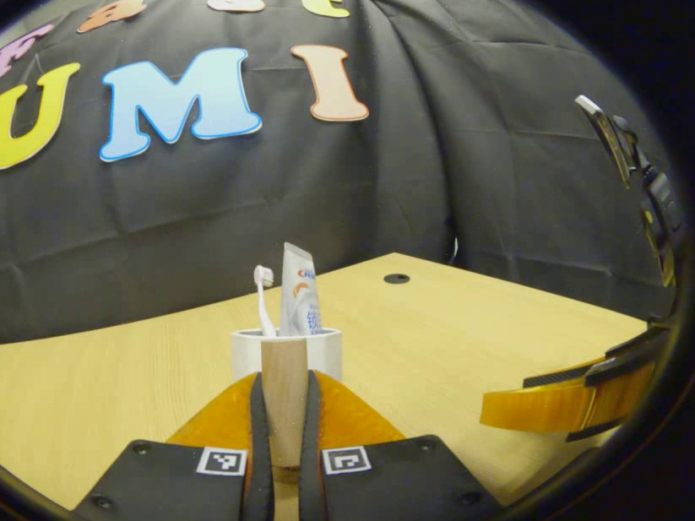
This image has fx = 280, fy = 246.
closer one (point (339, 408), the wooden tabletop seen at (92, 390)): Point (339, 408).
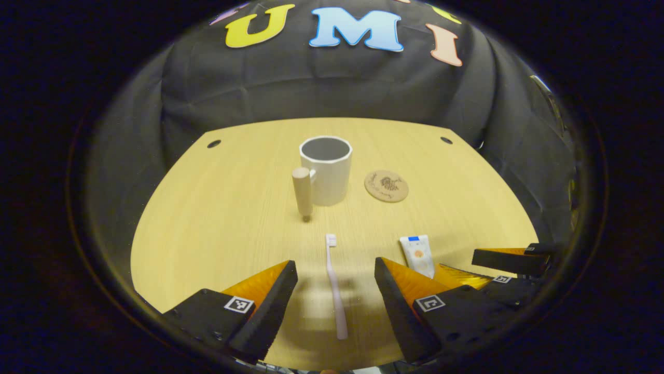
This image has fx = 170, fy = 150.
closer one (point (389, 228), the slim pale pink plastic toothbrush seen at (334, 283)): The slim pale pink plastic toothbrush seen at (334, 283).
